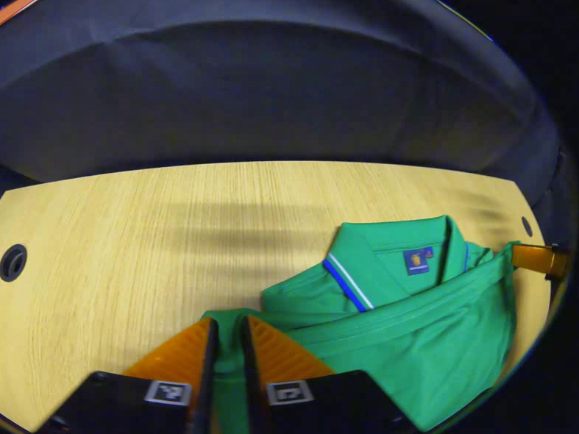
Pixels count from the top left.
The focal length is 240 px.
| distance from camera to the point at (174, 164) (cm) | 21.8 |
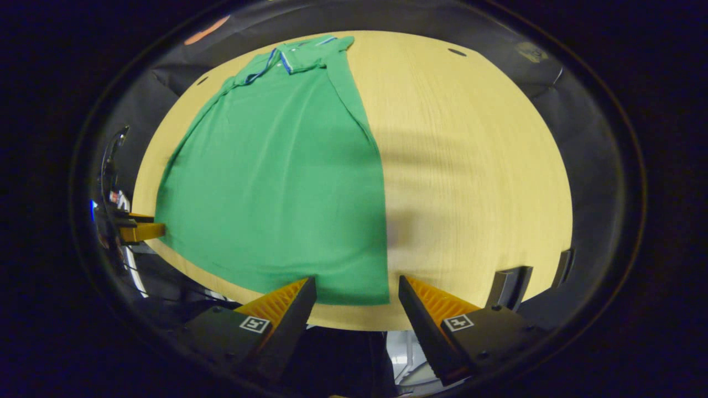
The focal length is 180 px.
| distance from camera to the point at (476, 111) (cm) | 16.9 |
